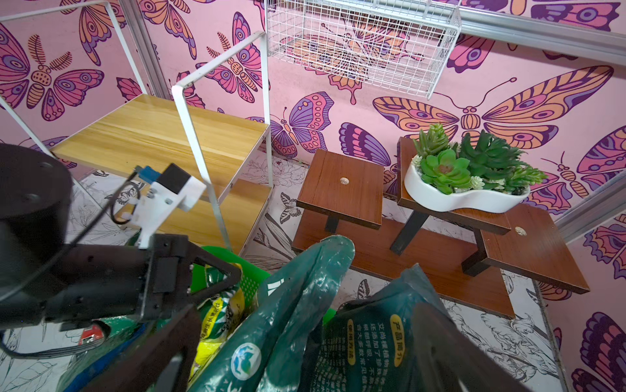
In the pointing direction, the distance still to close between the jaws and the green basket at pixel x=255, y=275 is 8.2 inches.
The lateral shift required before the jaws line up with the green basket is 3.5 inches to the left.
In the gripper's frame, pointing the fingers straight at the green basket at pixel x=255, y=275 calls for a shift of 3.5 inches to the left and 7.6 inches down.
